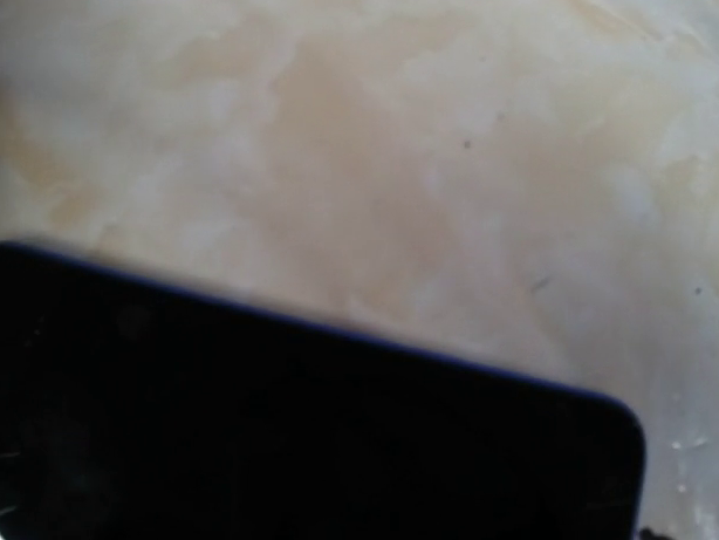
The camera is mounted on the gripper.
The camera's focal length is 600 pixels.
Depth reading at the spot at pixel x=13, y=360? 10.4 centimeters
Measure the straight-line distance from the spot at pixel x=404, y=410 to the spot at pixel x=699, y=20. 15.4 centimeters
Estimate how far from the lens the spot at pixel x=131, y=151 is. 12.5 centimeters
